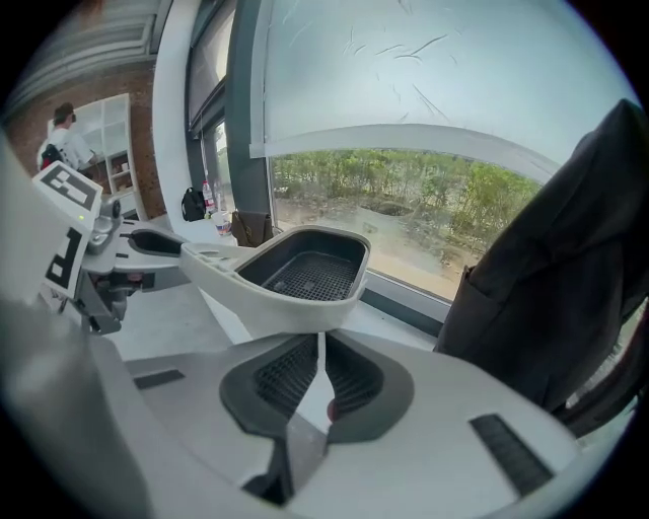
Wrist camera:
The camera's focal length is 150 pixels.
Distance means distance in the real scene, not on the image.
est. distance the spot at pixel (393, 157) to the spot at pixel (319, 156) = 8 in
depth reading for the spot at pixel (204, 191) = 35 in
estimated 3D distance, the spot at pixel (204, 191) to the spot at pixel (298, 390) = 51 in
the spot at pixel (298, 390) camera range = 3 in
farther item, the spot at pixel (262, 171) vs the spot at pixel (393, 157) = the spot at pixel (262, 171)
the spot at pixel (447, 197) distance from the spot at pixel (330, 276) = 12 in
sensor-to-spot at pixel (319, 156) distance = 15 in
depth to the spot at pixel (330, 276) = 11 in
